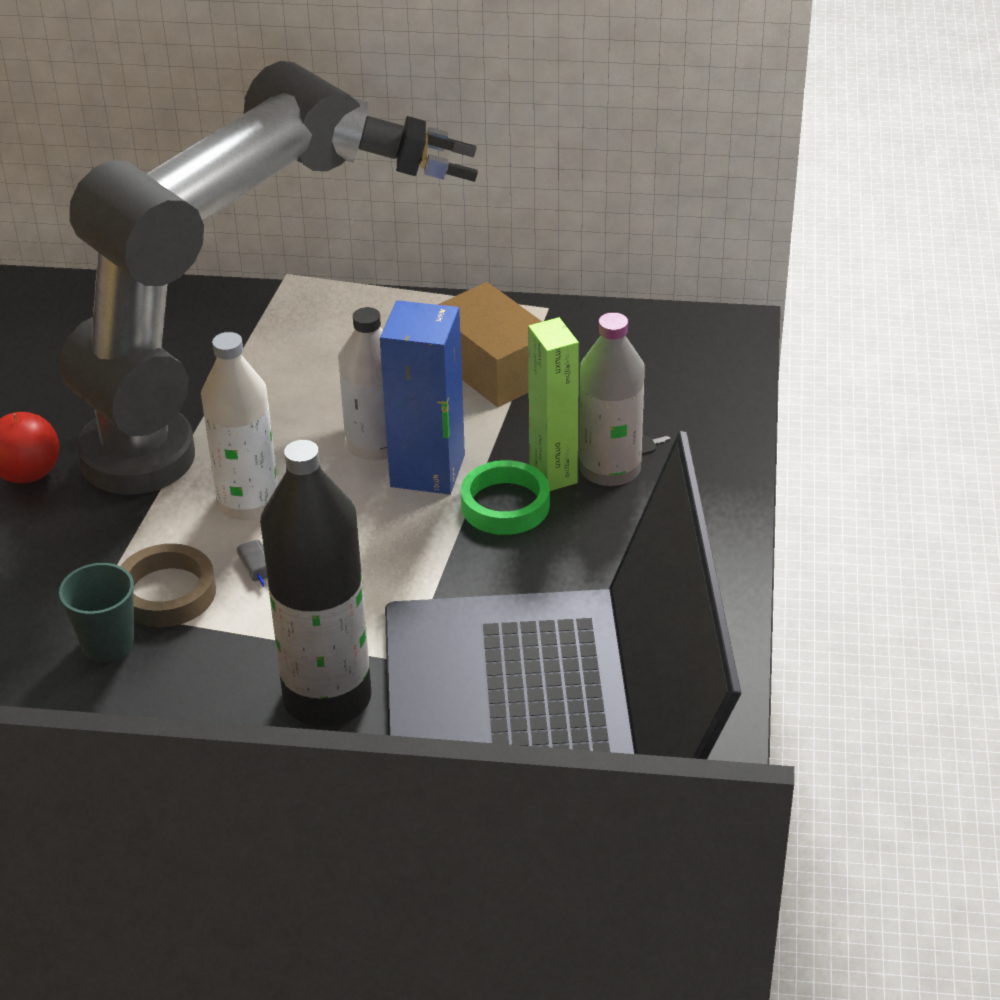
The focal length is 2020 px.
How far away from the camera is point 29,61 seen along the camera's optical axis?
251.7cm

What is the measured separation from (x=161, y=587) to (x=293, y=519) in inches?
14.25

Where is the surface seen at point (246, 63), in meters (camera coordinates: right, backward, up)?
(-0.311, -2.482, 0.536)

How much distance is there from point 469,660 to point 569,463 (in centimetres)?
30.1

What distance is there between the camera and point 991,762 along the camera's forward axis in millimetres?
2826

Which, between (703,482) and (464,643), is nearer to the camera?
(464,643)

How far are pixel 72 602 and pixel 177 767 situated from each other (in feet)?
1.204

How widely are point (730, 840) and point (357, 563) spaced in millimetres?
432

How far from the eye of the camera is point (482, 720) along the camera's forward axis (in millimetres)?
1951

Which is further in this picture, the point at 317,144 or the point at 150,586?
the point at 317,144

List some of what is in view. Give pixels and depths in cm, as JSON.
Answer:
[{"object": "cup", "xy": [100, 609], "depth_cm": 205.9}]

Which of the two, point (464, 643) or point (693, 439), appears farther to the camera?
point (693, 439)

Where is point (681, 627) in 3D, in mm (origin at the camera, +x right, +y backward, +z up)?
(166, -1847, -116)

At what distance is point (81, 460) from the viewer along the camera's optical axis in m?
2.239

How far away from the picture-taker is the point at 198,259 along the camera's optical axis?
2.683 meters

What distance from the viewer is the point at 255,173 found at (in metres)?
2.237

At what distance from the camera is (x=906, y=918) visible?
2625 mm

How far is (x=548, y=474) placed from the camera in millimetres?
2209
